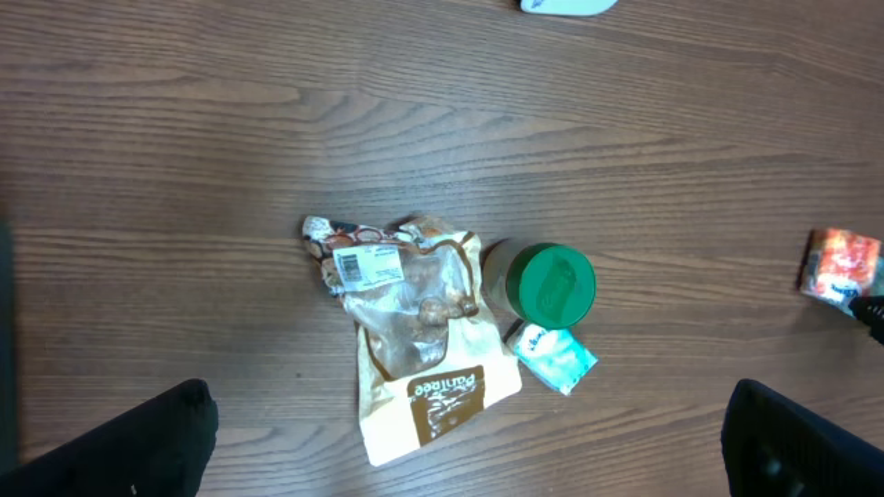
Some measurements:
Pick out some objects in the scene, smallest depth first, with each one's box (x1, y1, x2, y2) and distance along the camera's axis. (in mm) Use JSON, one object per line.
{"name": "jar with green lid", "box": [483, 239, 595, 330], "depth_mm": 342}
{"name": "clear plastic snack bag", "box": [302, 217, 521, 465], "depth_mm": 366}
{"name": "white blue plastic object", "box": [507, 323, 598, 396], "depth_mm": 408}
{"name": "small red packet", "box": [800, 228, 881, 309], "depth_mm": 483}

